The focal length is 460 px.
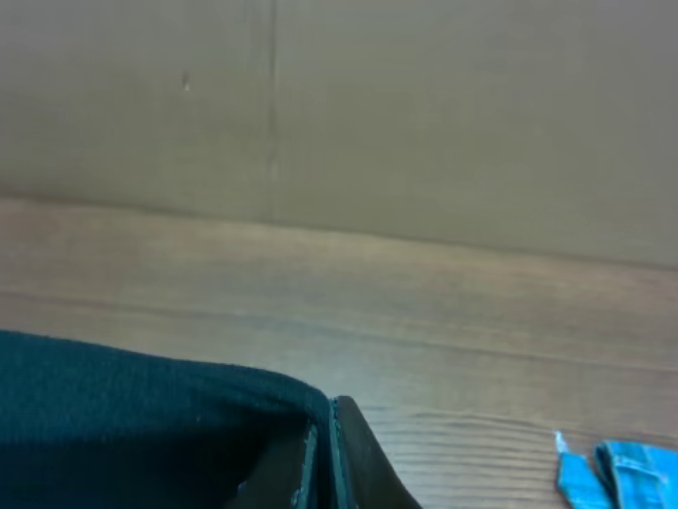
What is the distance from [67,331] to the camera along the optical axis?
1.769ft

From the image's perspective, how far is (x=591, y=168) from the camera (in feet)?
1.891

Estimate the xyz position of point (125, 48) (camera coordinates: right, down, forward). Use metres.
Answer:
(-0.233, -0.224, 0.486)

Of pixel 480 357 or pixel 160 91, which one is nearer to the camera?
pixel 160 91

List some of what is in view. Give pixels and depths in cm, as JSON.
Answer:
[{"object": "bright blue cloth", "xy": [658, 474], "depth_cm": 44.5}]

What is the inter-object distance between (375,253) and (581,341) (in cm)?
28.9

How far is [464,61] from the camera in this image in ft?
1.596

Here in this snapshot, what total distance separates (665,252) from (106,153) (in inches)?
31.42

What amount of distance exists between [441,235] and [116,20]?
1.595ft

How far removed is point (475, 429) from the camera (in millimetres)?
511

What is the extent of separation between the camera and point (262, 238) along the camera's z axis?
657 mm

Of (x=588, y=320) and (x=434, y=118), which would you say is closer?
(x=434, y=118)

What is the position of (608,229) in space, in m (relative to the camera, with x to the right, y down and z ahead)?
(0.376, -0.035, 0.651)

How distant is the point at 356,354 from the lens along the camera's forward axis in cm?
55.7

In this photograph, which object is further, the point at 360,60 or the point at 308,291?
the point at 308,291

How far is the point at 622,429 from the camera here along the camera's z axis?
1.730 ft

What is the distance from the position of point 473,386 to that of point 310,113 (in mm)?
374

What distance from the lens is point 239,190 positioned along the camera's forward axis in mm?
633
